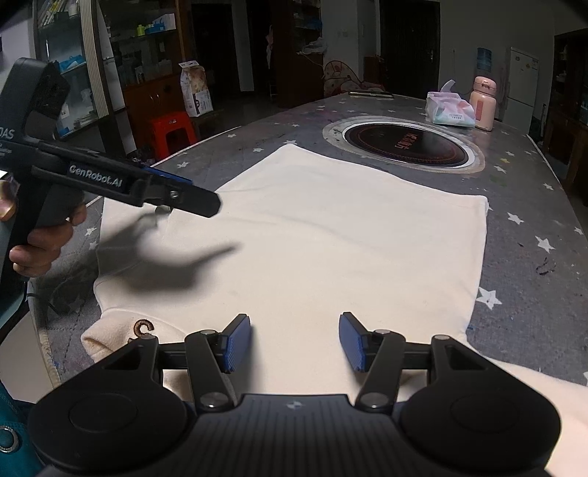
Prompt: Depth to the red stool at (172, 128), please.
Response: 1708 millimeters from the camera.

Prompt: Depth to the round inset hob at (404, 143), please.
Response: 439 millimeters from the camera.

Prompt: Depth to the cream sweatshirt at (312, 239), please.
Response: 231 millimeters from the camera.

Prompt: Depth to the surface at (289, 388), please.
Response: 138 millimeters from the camera.

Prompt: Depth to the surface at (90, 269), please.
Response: 228 millimeters from the camera.

